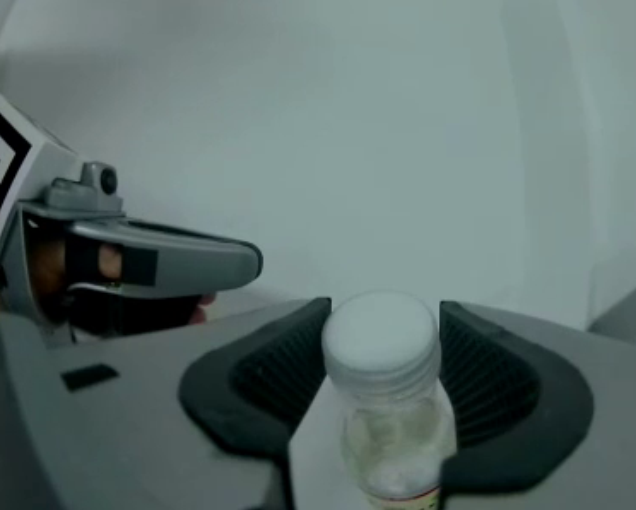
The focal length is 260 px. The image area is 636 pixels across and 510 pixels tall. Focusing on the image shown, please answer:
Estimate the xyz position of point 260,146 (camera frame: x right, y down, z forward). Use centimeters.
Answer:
(-7.0, -12.1, 28.6)

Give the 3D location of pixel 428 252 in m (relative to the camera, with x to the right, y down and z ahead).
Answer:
(0.170, 0.001, 0.385)

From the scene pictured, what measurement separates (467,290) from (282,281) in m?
0.32

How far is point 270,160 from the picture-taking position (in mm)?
293

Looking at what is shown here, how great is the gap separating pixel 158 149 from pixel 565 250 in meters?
0.65

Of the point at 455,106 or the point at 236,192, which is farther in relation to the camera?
the point at 455,106

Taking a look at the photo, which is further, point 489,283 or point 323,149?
point 489,283

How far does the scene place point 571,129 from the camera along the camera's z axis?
11.29 inches

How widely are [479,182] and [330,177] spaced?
283 millimetres

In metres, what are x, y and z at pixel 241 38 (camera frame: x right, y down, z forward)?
(-0.109, -0.247, 0.247)

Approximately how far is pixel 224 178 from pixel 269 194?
0.05m

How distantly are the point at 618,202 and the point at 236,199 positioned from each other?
2.056ft

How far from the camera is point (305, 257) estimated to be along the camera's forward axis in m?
0.33

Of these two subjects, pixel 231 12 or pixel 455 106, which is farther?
pixel 455 106

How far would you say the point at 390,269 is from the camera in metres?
0.37

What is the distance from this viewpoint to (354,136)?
0.31 meters

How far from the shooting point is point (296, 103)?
28.5 centimetres

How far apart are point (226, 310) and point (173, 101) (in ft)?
0.78

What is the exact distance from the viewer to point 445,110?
34.3cm

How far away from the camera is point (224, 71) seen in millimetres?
253

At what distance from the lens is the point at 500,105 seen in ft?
1.22
